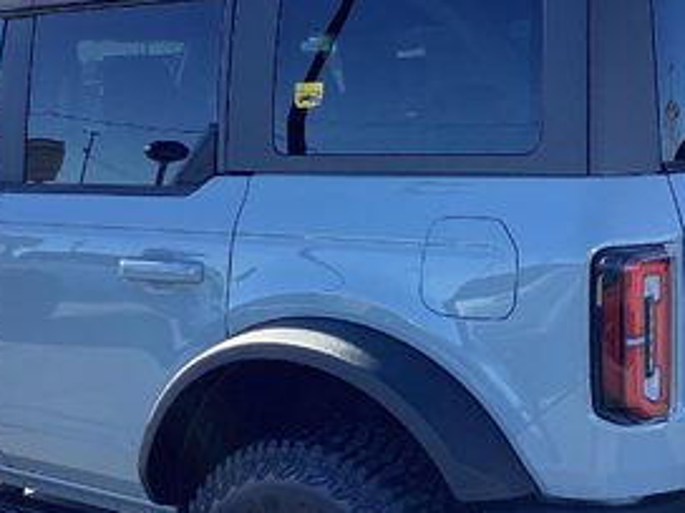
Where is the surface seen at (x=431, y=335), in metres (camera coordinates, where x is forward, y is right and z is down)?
(2.85, 0.19, 0.17)

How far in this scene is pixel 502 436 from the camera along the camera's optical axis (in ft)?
9.14

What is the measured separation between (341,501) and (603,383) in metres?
0.65

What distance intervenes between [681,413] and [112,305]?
58.9 inches

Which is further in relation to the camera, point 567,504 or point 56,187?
point 56,187

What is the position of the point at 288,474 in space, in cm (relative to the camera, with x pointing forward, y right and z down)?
(306, -12, 49)

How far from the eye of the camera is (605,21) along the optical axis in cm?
276

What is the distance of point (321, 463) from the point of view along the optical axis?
9.94ft

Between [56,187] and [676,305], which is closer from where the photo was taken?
[676,305]

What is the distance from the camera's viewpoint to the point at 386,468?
9.75ft

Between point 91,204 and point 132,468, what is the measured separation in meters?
0.71

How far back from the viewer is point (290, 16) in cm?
330

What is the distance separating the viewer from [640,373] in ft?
8.75

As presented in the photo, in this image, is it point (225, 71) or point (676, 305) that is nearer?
point (676, 305)

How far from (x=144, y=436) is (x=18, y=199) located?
2.73 ft

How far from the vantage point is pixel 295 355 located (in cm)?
299

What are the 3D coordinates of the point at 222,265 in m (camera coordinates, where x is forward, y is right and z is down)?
(3.24, -0.29, 0.02)

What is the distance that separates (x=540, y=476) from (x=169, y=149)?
1.34 metres

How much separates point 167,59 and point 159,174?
0.33m

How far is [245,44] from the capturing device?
3.36 metres

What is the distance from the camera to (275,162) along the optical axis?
3.25 metres
